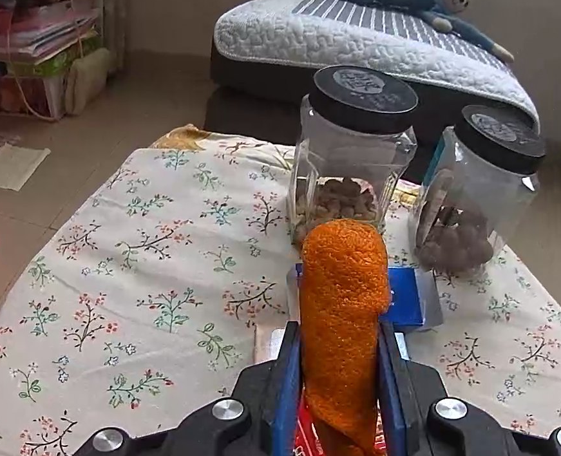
The orange peel strip near 344,327 lies at a distance from the floral table near 122,275 of about 304 mm.
Going straight from pixel 259,242 to pixel 127,218 covers 150 mm.
The camera is separated from the orange peel strip near 344,327 by 104 mm.
The real-world distance between pixel 238,145 and pixel 90,237 is approximately 215 mm.
Looking through the camera, the floral table near 122,275 is about 357 mm away.
The image puts pixel 238,145 at a depth of 496 mm.
Pixel 525,53 and pixel 417,301 sit about 1106 mm from each other.
In the comparison between pixel 525,53 and pixel 144,232, the closer to the camera is pixel 144,232.
